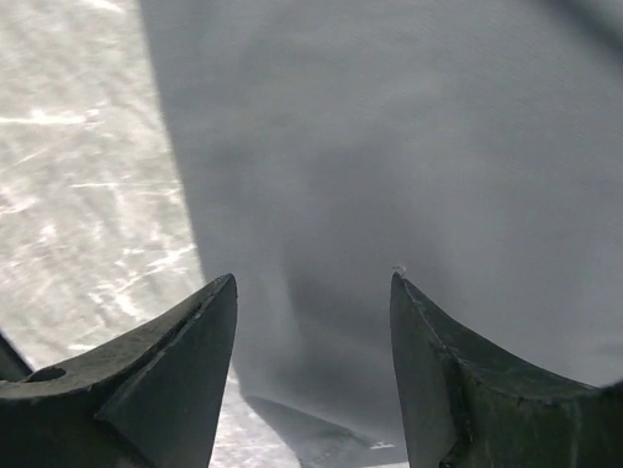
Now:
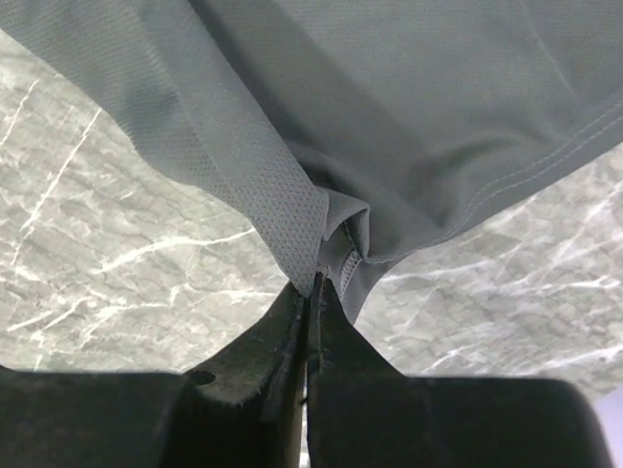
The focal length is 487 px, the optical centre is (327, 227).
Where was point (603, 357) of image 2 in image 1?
out of view
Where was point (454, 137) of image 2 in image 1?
[585, 345]
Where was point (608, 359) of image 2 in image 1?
out of view
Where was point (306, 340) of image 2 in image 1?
on the gripper
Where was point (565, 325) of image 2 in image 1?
out of view
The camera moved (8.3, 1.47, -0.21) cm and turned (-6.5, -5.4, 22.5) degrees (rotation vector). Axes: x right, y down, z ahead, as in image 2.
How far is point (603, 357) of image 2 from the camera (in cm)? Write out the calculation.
Match in image 1: out of view, so can't triangulate
Estimated depth ≈ 27.8 cm
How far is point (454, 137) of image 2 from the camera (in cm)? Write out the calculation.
Match in image 1: (585, 345)
Lens distortion: small
Corrected for the turn = (585, 345) rotated by (6.5, 5.4, -22.5) degrees = (660, 173)
Disparity in x = 660 - 454 = 206 px
Pixels from centre = 660 - 327 = 333 px
Depth = (focal length · move right - pixels from centre · move ahead) / disparity = (487 · 8.3 - 333 · (-0.21)) / 206 = (4042.1 - (-69.93)) / 206 = 4112.03 / 206 = 20.0 cm
